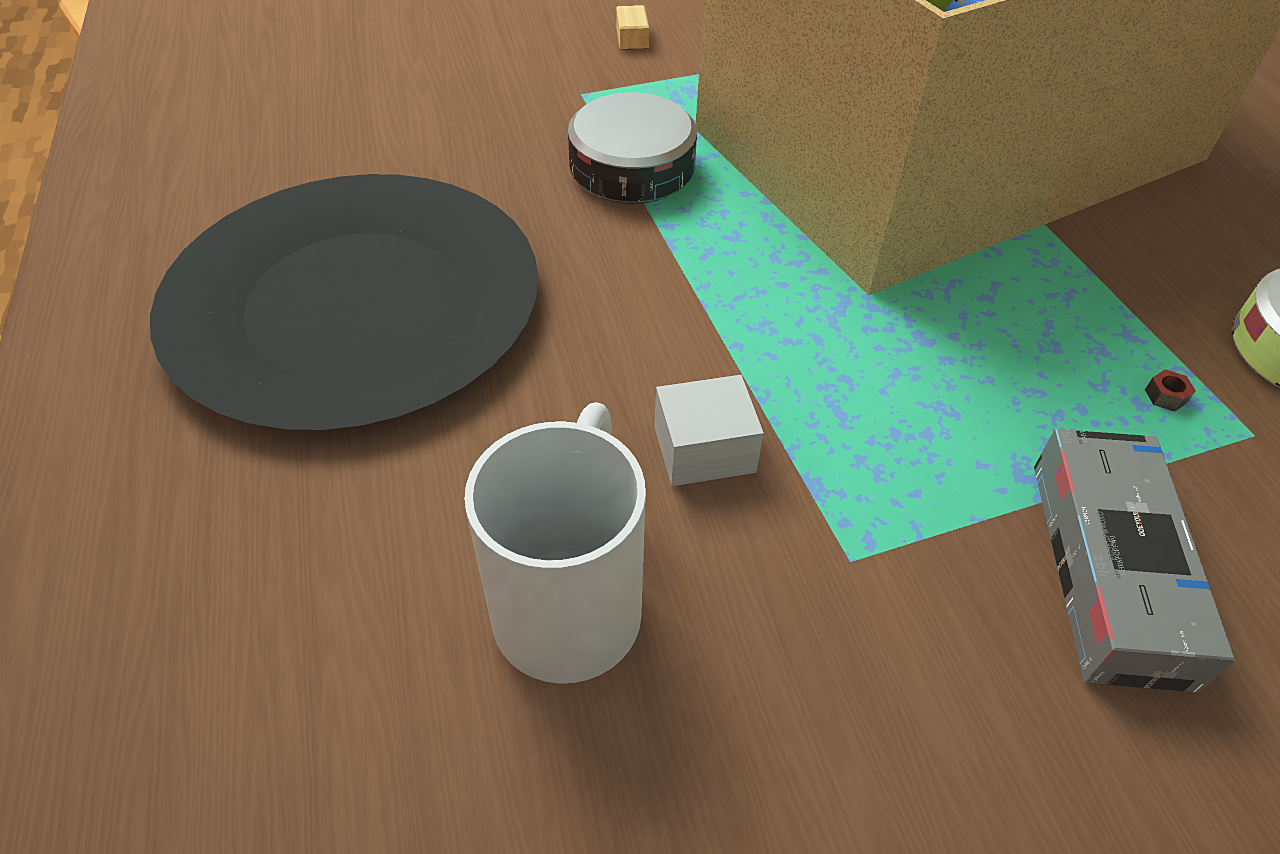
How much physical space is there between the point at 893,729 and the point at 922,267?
0.29 meters

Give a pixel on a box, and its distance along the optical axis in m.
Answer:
(1129,564), 0.405 m

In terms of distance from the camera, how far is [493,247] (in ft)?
1.86

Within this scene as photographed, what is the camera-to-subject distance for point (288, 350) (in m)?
0.52

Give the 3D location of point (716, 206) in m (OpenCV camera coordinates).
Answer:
(0.050, -0.145, 0.615)

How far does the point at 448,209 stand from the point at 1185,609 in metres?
0.45

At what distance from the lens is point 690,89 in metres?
0.71

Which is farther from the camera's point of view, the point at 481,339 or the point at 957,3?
the point at 957,3

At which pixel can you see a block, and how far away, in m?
[632, 27], 0.730 m

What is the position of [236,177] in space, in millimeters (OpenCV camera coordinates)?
(-271, -167, 628)

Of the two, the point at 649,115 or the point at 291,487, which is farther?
the point at 649,115

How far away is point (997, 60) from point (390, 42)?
1.586 feet

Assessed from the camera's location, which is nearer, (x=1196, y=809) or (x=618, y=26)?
(x=1196, y=809)

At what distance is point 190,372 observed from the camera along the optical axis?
1.620 feet

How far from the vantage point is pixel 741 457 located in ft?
1.51

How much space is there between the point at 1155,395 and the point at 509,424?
348 mm

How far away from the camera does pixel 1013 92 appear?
0.50 meters

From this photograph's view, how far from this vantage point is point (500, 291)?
542 millimetres

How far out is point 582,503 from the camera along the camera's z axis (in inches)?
16.05
